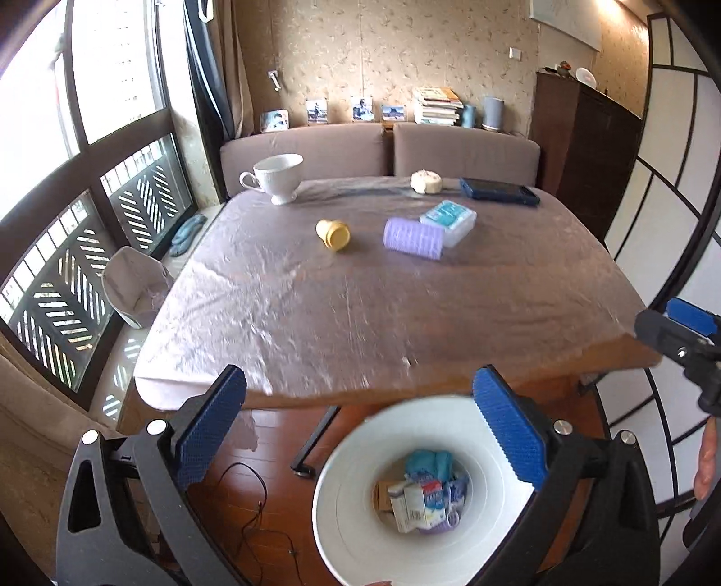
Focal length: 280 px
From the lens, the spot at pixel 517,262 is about 31.4 centimetres away.
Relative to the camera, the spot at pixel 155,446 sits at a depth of 5.2 centimetres.
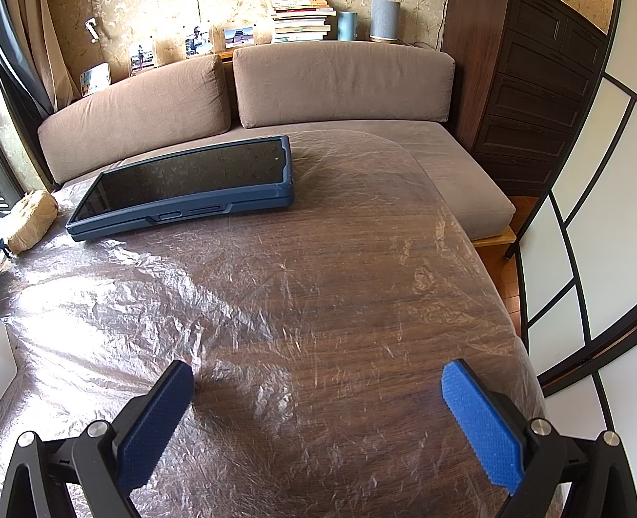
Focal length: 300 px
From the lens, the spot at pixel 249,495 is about 8.7 centimetres away.
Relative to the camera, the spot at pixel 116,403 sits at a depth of 10.7 centimetres.
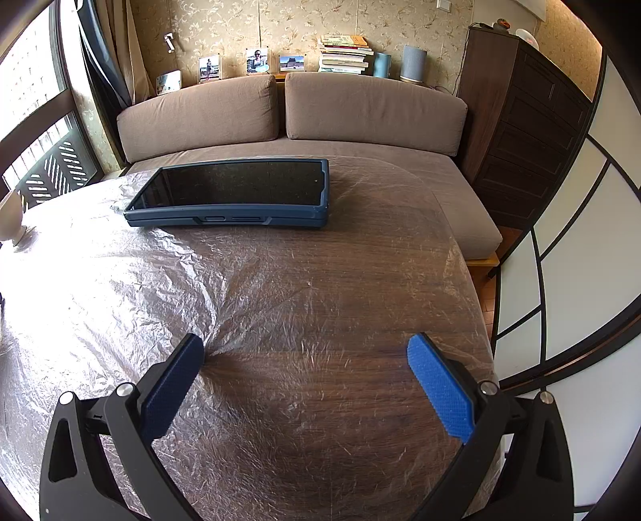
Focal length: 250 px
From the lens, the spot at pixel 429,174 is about 94.5 centimetres away.
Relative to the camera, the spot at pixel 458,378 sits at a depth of 7.9 centimetres.
